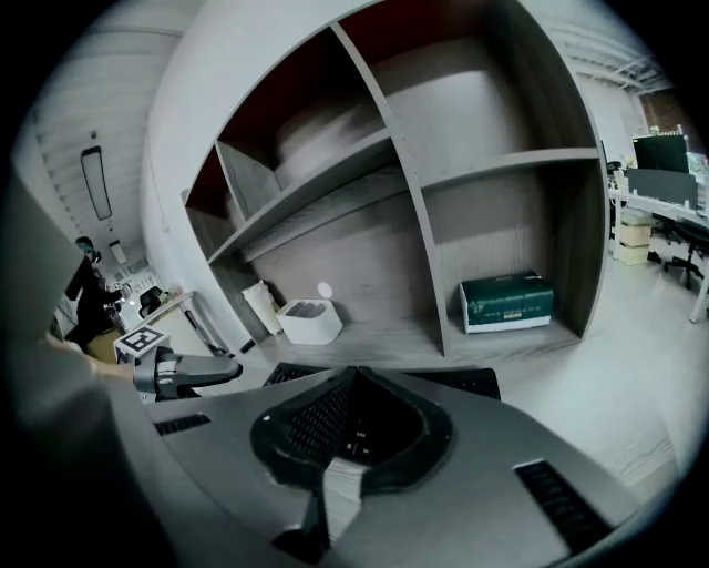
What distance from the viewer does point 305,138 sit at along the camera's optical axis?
29.1 centimetres

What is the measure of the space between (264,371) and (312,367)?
172 millimetres

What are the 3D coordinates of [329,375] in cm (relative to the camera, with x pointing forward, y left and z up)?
(9.6, 1.7, -5.7)

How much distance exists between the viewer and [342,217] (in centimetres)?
35.1

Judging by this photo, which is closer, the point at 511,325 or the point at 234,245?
the point at 511,325

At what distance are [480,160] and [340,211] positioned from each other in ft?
0.915

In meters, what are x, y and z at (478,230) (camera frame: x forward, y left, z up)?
(0.260, -0.221, 0.099)

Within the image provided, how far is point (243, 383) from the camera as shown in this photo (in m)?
0.372

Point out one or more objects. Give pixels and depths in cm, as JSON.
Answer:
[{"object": "green box", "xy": [509, 302], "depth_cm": 21.9}]

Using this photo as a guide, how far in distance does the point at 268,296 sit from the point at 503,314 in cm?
63.3

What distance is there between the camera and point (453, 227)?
0.277m

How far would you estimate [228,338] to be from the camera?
1165mm

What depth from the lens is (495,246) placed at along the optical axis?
25.8 centimetres

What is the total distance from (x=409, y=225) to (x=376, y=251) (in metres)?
0.089

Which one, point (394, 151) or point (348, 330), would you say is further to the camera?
point (348, 330)

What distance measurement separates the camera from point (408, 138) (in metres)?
0.232

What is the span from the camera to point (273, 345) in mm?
511

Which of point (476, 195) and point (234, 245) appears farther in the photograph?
point (234, 245)
